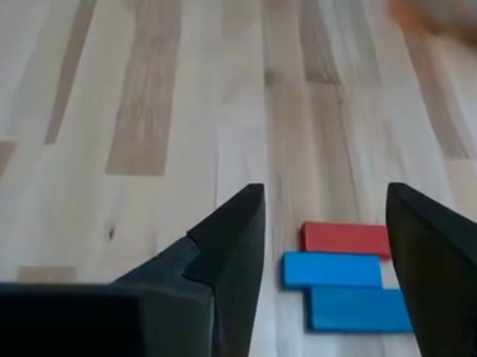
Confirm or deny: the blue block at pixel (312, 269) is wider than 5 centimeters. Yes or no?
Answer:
No
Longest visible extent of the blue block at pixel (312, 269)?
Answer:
7.5 centimeters
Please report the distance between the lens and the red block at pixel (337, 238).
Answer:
32.2 centimeters
